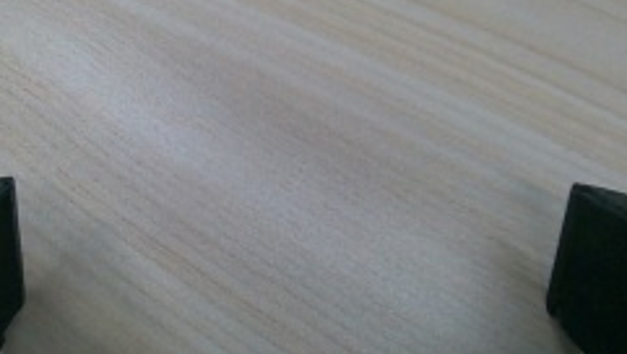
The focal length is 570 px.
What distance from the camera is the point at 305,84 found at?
0.12 m

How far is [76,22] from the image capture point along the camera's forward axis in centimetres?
11.9

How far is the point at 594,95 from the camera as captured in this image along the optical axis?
0.13 metres

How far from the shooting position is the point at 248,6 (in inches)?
5.02

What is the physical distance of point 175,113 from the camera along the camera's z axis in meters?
0.11

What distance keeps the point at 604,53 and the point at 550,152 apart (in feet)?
0.10

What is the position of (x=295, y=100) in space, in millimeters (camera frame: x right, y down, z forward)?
(-4, -16, 119)

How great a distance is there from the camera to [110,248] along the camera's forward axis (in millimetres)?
100

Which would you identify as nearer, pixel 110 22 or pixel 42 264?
pixel 42 264

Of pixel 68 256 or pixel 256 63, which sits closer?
pixel 68 256

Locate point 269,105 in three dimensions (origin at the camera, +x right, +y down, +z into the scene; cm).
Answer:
(-0.9, -1.5, 11.7)

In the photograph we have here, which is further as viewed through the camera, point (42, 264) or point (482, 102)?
point (482, 102)

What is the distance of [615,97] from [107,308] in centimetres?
11.2

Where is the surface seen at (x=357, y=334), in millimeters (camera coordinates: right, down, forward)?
(7, 27, 100)

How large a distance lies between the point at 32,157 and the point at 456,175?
0.08 meters

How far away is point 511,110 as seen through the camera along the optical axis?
0.409 feet

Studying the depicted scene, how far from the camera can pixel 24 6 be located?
0.391 ft

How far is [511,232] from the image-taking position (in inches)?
4.44

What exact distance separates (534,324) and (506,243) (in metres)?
0.01
